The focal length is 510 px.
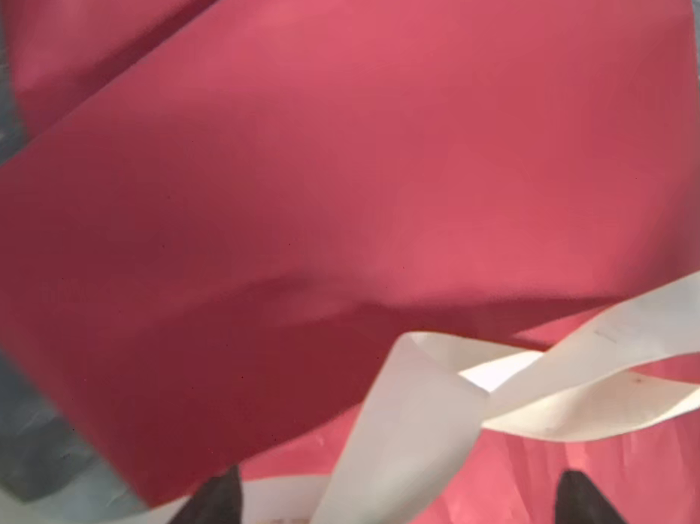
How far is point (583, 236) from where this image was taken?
171 millimetres

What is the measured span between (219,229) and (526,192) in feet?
0.320

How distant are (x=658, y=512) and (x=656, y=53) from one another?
15.6 cm

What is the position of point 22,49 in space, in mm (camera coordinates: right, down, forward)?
(-85, -53, 135)

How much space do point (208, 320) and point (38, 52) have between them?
0.260ft

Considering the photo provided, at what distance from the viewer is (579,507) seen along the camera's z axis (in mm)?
86

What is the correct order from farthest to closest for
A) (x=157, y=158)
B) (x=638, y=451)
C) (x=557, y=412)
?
1. (x=638, y=451)
2. (x=557, y=412)
3. (x=157, y=158)

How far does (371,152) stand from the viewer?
14.8 centimetres

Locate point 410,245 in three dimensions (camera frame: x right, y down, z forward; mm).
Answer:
(19, -5, 154)

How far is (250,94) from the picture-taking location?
0.138 meters

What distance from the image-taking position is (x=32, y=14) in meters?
0.133

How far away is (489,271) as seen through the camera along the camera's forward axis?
16.3 centimetres

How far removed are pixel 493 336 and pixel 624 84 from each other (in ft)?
0.317

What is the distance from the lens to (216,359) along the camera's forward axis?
0.144 meters

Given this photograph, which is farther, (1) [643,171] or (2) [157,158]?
(1) [643,171]

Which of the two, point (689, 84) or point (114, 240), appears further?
point (689, 84)

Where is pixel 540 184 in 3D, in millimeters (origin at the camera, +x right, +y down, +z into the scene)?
(64, -25, 164)

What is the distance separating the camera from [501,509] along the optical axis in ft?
0.520

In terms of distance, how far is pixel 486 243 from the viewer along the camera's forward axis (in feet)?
0.529

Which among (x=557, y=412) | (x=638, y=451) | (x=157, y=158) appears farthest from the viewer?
(x=638, y=451)

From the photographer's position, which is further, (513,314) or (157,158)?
(513,314)

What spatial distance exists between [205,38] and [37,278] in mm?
71
